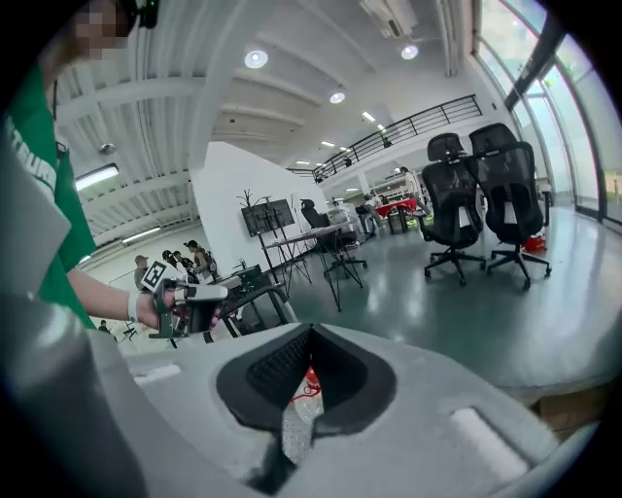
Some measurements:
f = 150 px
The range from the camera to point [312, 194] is 184.9 inches.
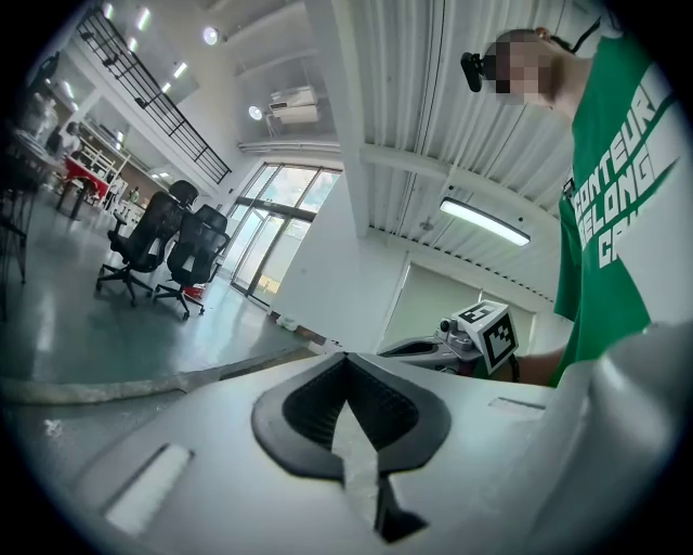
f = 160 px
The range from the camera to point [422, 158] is 55.4 inches.
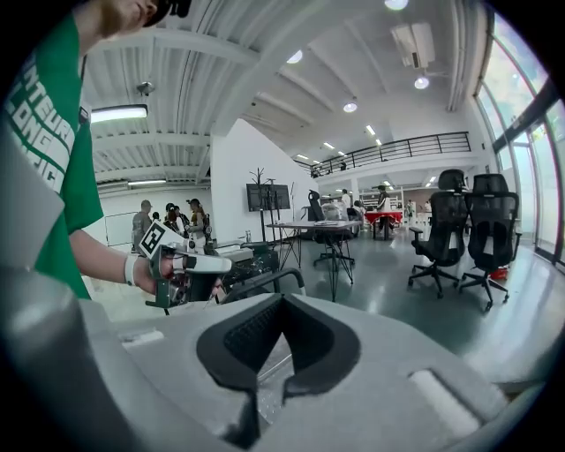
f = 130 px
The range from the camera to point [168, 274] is 6.7 inches.
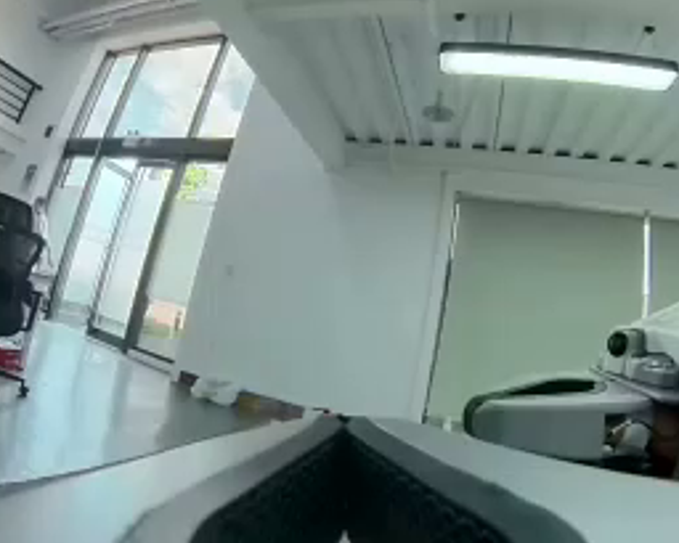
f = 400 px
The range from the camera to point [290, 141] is 155.7 inches.
